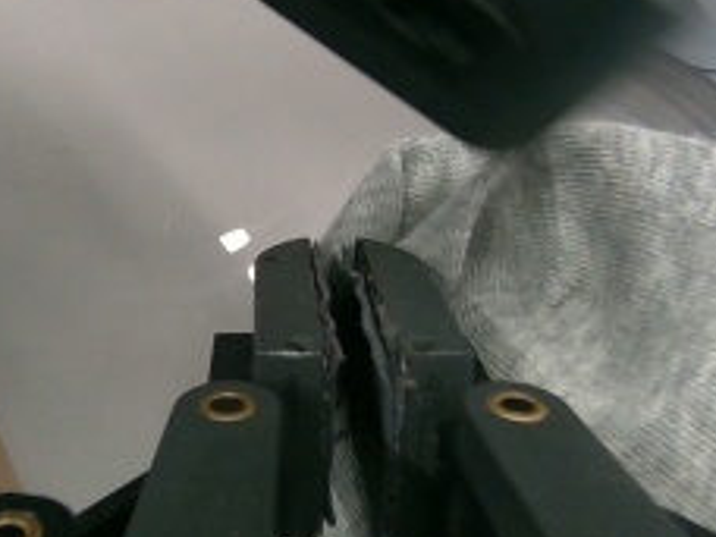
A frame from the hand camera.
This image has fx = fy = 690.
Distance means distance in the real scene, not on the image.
- straight-line distance the point at (428, 431) to the point at (321, 397): 1.2 cm
- distance from camera to the point at (48, 262): 15.0 cm
- closer to camera (the point at (544, 20) vs the point at (54, 381)): the point at (544, 20)
